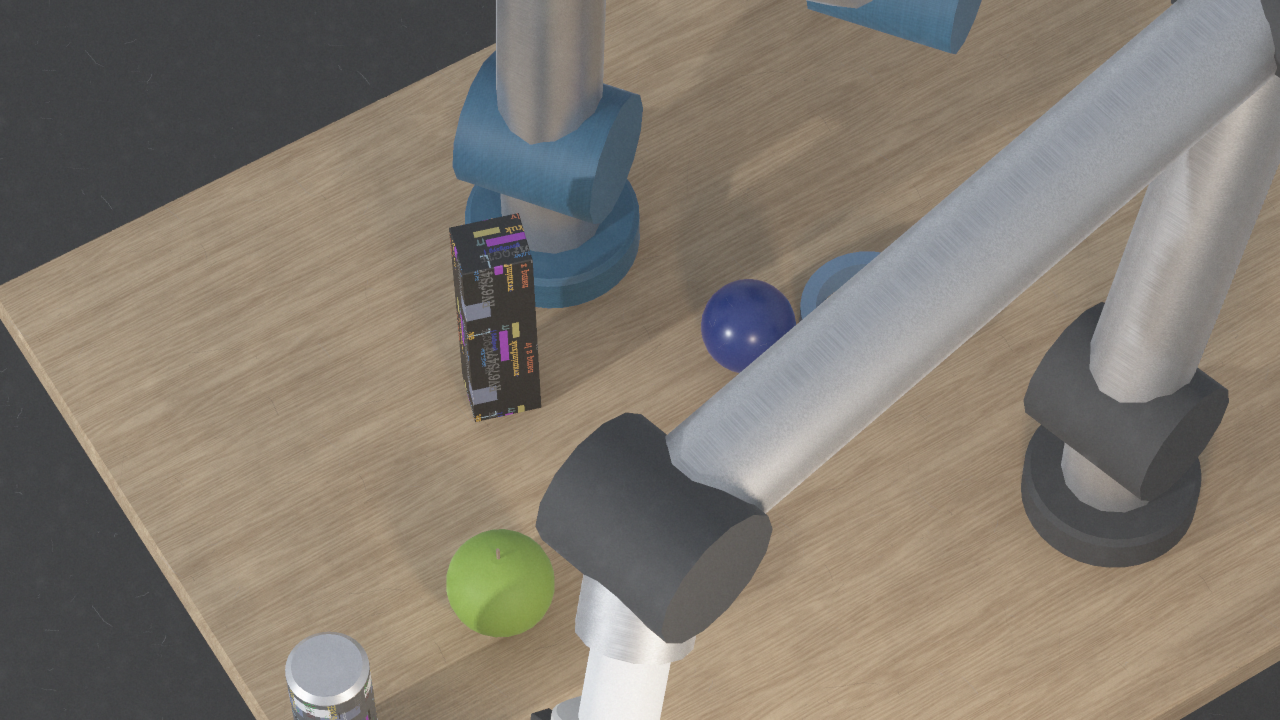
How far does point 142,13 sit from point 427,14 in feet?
1.012

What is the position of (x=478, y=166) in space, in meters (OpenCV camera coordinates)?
(-0.111, -0.134, 2.467)

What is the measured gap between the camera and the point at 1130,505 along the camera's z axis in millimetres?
2415

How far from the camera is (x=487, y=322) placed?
7.901ft

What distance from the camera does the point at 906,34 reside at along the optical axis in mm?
2409

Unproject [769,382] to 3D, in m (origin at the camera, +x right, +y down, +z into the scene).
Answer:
(0.074, 0.013, 2.032)

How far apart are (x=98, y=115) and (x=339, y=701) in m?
1.669

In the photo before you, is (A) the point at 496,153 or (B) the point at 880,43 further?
(B) the point at 880,43

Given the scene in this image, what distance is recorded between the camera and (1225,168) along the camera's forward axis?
217.3 cm

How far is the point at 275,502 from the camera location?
8.108ft

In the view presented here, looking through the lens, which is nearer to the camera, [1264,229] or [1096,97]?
[1096,97]

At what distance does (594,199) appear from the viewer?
2.456 m

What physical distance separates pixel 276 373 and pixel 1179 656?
0.661 metres

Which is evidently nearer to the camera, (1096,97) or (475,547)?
(1096,97)

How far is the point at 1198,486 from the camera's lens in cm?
243.3

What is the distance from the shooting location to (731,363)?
2.492m

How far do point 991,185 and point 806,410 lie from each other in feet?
0.563
